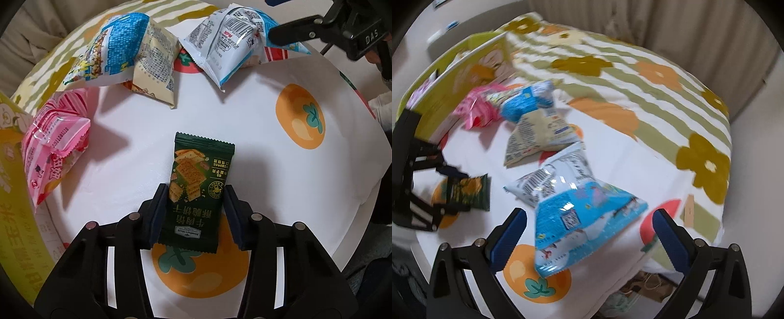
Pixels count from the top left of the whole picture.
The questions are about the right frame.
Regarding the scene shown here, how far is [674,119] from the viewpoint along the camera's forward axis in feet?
1.60

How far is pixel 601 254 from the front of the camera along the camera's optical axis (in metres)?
0.15

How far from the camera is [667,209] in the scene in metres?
0.17

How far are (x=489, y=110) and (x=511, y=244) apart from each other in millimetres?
204

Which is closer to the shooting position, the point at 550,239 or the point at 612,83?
the point at 550,239

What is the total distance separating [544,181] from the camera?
0.12 metres

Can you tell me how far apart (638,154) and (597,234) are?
141 mm

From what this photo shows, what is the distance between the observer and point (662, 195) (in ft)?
0.61

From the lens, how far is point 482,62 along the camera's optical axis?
187 millimetres

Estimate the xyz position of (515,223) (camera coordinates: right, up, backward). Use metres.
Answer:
(-0.049, -0.037, -0.088)

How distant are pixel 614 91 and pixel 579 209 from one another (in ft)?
1.77

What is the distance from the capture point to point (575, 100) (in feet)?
1.62

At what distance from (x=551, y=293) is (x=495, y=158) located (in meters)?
0.20

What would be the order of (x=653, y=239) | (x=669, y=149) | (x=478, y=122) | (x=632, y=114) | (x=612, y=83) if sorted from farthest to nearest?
(x=612, y=83), (x=632, y=114), (x=669, y=149), (x=478, y=122), (x=653, y=239)

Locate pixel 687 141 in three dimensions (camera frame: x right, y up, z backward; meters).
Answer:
(0.353, 0.092, -0.446)

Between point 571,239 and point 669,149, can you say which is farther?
point 669,149

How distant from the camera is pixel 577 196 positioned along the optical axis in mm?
109
